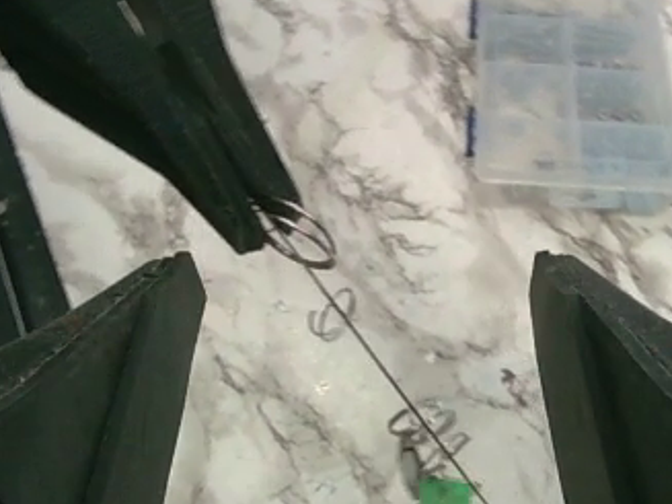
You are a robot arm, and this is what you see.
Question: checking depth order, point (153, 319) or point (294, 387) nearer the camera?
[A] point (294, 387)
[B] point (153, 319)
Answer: B

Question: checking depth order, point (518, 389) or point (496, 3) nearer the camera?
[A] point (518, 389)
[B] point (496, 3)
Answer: A

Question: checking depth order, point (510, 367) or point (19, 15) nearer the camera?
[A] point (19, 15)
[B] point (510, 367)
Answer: A

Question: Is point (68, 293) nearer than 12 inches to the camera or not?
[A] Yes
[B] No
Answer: B

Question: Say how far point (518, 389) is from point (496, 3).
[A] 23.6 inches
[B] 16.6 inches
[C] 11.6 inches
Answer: C

